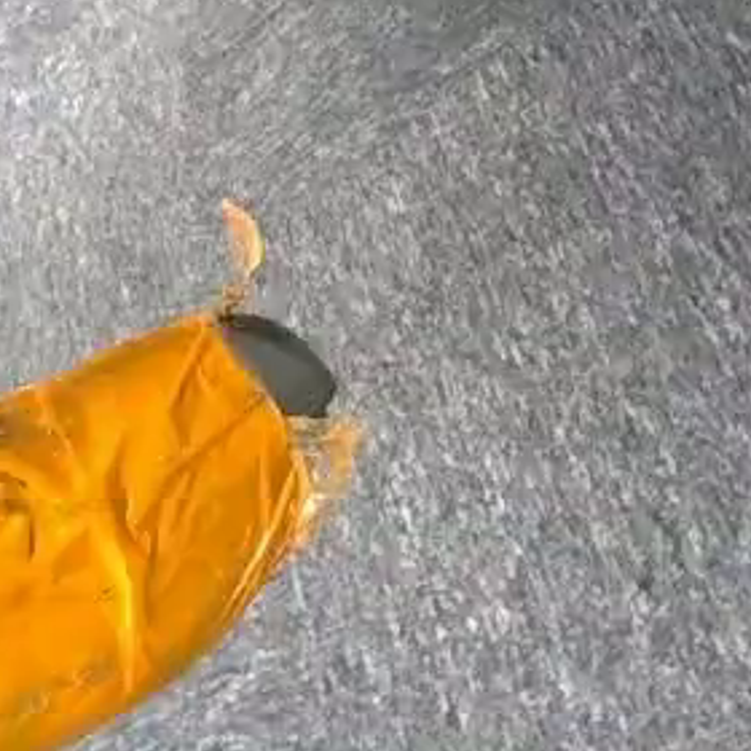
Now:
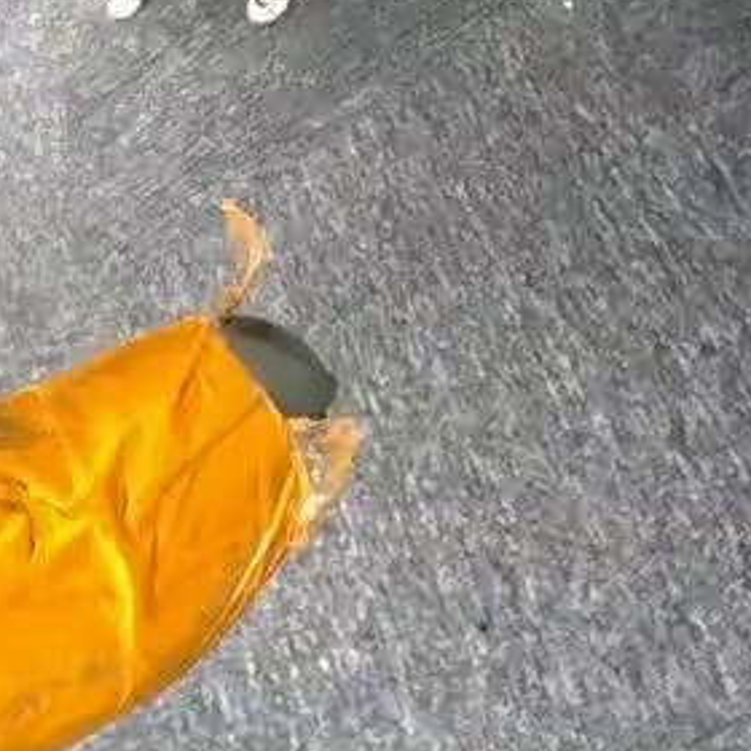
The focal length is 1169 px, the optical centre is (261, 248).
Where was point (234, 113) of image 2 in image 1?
[358, 64]
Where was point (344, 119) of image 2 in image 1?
[474, 63]
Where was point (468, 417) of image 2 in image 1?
[619, 365]
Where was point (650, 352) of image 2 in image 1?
out of view
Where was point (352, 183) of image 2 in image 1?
[485, 128]
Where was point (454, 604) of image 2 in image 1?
[612, 561]
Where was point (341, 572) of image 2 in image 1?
[488, 529]
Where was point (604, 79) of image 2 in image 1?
out of view
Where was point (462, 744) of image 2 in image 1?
[625, 706]
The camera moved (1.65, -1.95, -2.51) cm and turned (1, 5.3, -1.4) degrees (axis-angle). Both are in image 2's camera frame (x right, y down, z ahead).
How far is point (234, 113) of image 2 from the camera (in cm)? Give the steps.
Match in image 1: (358, 64)
Lens distortion: small
With the camera's turn undone = (358, 64) rotated by (-1, -5.3, 1.4) degrees = (254, 87)
Disparity in y = 87 - 113 = -26 px
Pixels from centre = 87 - 248 = -161 px
Depth = (focal length * move down - pixels from centre * move ahead) / disparity = (1169 * (-1.95) - (-161) * (-2.51)) / (-26) = (-2279.55 - 404.11) / (-26) = -2683.66 / (-26) = 103.2 cm
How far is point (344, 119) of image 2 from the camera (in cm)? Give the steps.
Match in image 1: (474, 63)
Lens distortion: small
With the camera's turn undone = (474, 63) rotated by (-1, -5.3, 1.4) degrees = (368, 90)
Disparity in y = 90 - 119 = -29 px
Pixels from centre = 90 - 248 = -158 px
Depth = (focal length * move down - pixels from centre * move ahead) / disparity = (1169 * (-1.95) - (-158) * (-2.51)) / (-29) = (-2279.55 - 396.58) / (-29) = -2676.13 / (-29) = 92.3 cm
